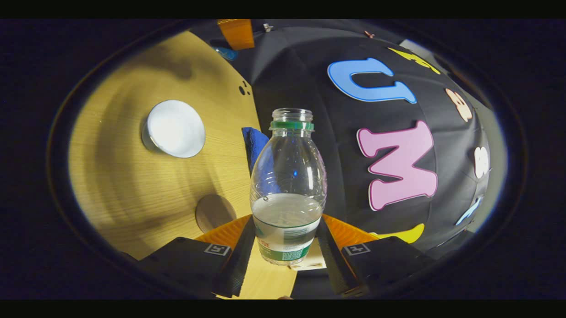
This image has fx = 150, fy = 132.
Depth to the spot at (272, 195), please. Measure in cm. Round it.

10 centimeters.

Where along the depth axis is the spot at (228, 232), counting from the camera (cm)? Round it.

10 centimeters.

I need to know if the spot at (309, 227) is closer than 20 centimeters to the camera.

Yes.

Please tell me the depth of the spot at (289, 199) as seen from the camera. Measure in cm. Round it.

10 centimeters.

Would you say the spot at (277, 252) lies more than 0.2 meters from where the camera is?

No.

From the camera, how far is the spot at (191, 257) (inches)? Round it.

2 inches.

